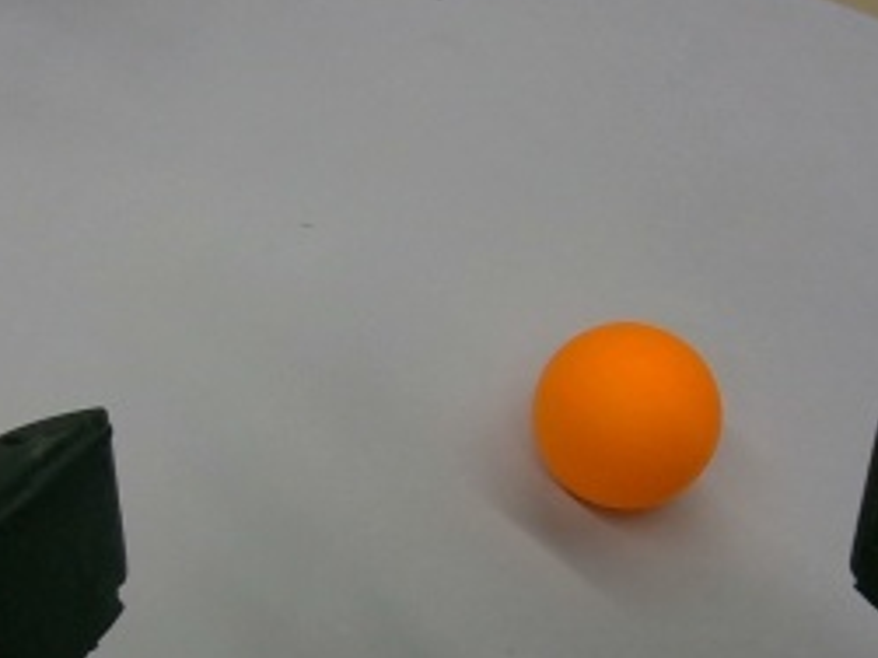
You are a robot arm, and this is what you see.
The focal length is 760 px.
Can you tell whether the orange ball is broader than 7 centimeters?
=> Nope.
